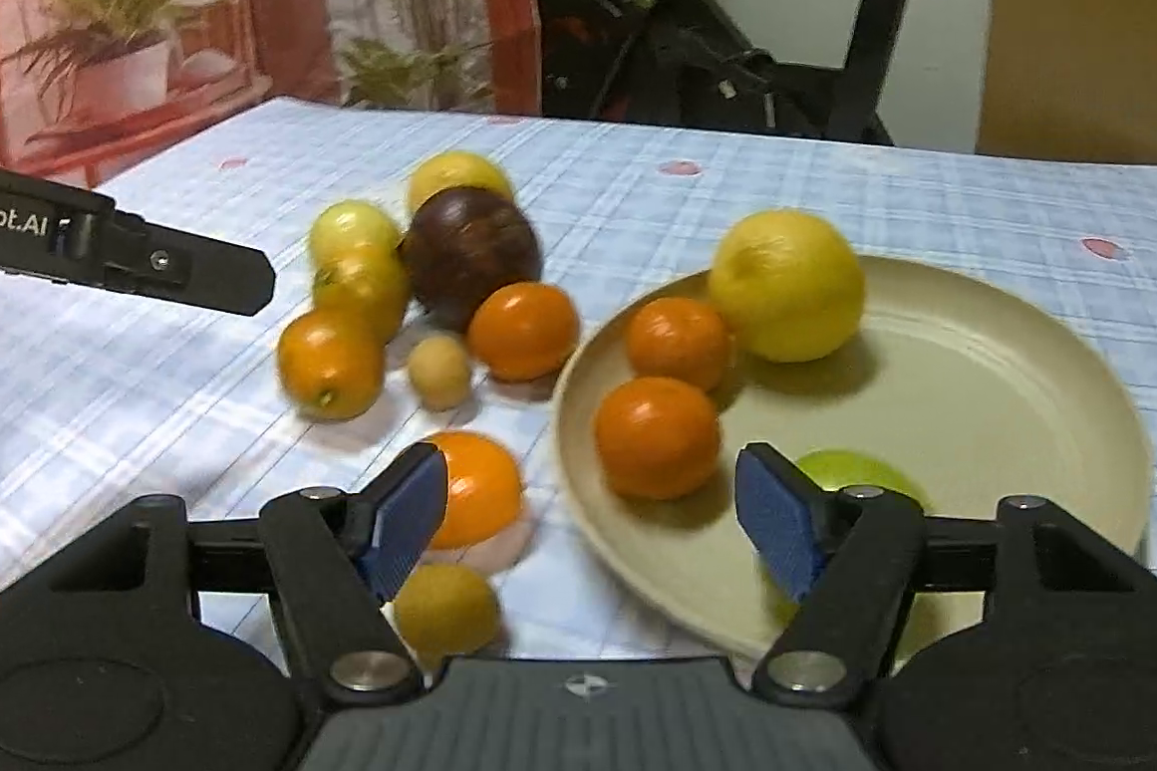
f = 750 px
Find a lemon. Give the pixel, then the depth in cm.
(787, 285), 24 centimetres
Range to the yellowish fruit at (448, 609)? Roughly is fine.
17 centimetres
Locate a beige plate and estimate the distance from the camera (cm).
(992, 375), 25 centimetres
